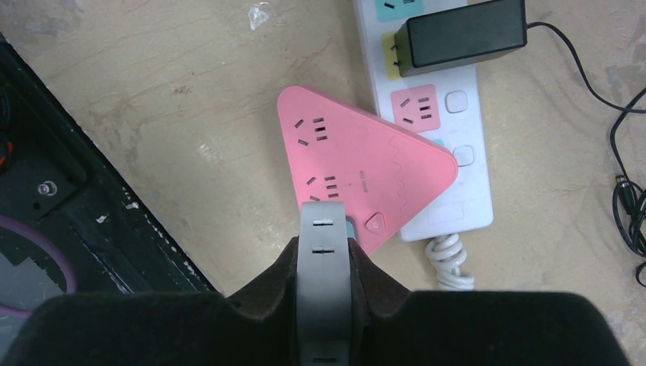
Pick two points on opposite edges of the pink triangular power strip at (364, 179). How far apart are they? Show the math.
True size ≈ 10.8 cm
Edge pixels: (284, 139), (422, 209)
Apparent size = √((422 − 284)² + (209 − 139)²) = 155 px
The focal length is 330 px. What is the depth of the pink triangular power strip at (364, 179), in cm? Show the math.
Distance = focal length × true size ÷ apparent size = 330 × 10.8 ÷ 155 = 23.0 cm
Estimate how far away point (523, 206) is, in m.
0.293
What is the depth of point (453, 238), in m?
0.270
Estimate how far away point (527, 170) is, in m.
0.287
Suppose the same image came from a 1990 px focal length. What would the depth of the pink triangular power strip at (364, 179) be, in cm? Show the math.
Distance = focal length × true size ÷ apparent size = 1990 × 10.8 ÷ 155 = 138.7 cm
